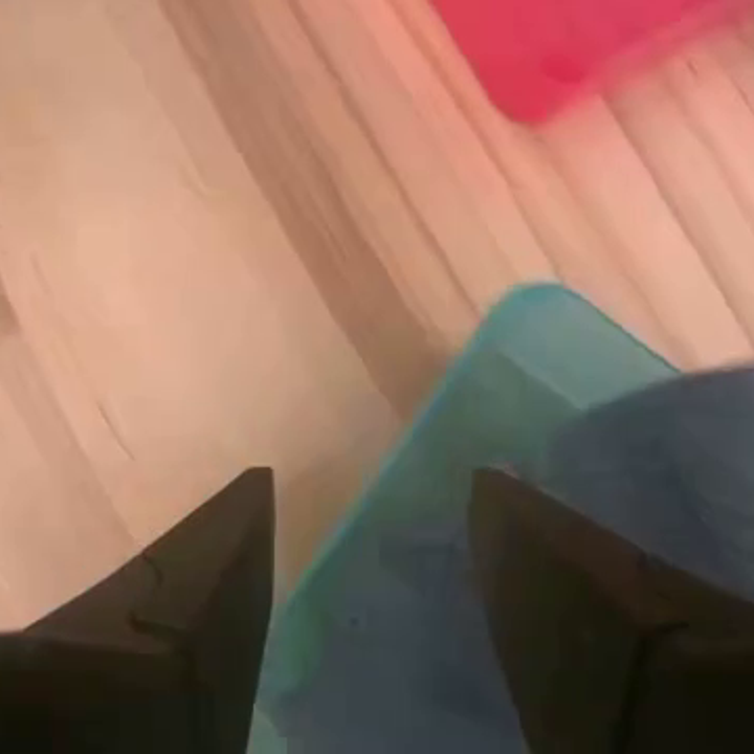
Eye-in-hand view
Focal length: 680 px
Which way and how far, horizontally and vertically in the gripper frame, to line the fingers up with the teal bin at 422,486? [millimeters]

Right by 21 mm, down by 47 mm.

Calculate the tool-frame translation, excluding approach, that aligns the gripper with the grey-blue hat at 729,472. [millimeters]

Right by 91 mm, down by 23 mm.

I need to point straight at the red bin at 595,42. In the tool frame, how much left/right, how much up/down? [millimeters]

Right by 107 mm, up by 89 mm.

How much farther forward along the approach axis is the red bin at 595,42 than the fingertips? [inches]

8.7 in.

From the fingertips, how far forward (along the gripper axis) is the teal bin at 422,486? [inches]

3.4 in.

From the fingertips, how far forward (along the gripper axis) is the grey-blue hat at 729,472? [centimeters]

5.1 cm.

